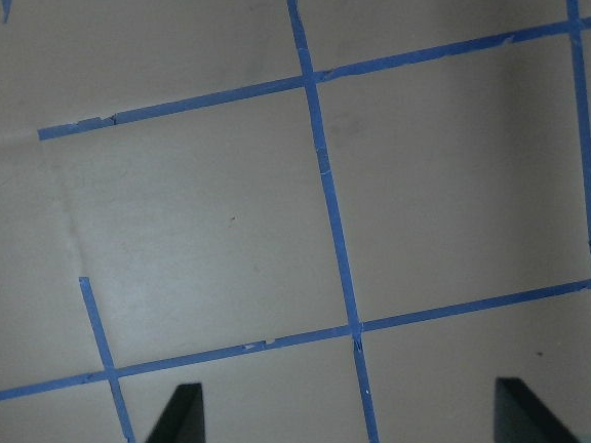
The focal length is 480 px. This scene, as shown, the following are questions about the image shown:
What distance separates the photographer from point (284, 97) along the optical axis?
42.6cm

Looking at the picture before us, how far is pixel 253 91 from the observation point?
1.398 feet

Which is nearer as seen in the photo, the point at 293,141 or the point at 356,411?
the point at 293,141

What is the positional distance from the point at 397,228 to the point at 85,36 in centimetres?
32.7

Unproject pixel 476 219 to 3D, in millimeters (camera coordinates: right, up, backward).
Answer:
(170, 1, -443)

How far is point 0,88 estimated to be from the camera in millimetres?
431

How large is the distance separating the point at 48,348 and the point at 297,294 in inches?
9.88

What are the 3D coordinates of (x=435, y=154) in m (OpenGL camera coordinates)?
(0.128, 0.061, -0.432)

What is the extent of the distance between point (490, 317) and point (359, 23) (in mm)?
302

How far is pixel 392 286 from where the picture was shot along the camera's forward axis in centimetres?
45.7

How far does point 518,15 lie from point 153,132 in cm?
33.8

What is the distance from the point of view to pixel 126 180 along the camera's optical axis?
44.4 centimetres

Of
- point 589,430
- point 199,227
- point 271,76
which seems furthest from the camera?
point 589,430

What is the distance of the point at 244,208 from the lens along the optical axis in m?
0.446

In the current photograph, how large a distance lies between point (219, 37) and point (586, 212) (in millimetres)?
373

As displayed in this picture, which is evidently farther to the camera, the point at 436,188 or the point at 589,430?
the point at 589,430

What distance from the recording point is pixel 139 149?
0.438 metres

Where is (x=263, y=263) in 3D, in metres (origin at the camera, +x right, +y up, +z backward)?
(-0.031, -0.040, -0.456)

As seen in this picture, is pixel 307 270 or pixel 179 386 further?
pixel 179 386

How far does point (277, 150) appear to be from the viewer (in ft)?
1.428

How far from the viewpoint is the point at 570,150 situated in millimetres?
428

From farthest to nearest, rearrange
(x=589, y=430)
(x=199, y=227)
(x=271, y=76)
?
(x=589, y=430), (x=199, y=227), (x=271, y=76)

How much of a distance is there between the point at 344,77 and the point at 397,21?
6.6 centimetres
